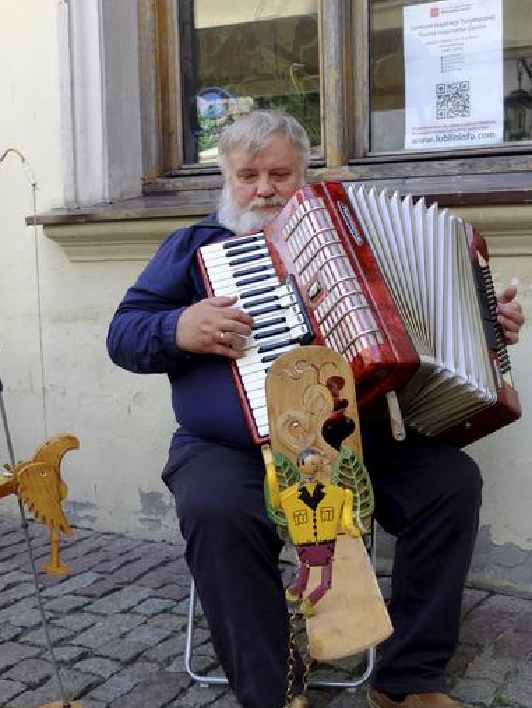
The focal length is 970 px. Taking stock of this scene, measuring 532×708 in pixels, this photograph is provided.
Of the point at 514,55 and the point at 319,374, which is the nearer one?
the point at 319,374

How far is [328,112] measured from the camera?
3601 millimetres

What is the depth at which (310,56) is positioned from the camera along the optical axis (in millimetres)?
3764

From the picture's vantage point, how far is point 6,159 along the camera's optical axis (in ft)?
13.4

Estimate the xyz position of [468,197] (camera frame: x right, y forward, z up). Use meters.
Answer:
(0.62, 2.96, 0.48)

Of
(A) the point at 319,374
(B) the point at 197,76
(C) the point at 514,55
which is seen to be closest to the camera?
(A) the point at 319,374

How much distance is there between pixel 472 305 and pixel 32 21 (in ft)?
8.05

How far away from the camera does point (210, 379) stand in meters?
2.47

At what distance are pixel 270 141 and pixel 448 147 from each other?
111 cm

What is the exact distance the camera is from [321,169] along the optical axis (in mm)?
3628

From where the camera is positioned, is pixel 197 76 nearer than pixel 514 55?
No

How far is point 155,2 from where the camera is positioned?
402 centimetres

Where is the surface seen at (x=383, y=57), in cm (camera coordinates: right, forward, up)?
(44, 360, 110)

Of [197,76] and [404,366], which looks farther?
[197,76]

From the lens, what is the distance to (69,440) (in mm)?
2140

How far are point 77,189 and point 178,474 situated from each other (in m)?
1.83

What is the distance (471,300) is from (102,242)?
1859 mm

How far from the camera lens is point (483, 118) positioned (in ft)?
11.1

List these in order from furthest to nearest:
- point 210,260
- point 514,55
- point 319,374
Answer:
point 514,55 > point 210,260 > point 319,374

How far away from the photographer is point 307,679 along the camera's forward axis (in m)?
2.55

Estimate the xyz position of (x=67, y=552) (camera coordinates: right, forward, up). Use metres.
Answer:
(-0.75, 3.77, -0.76)

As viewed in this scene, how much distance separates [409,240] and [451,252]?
0.14 m

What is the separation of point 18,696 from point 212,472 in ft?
2.98
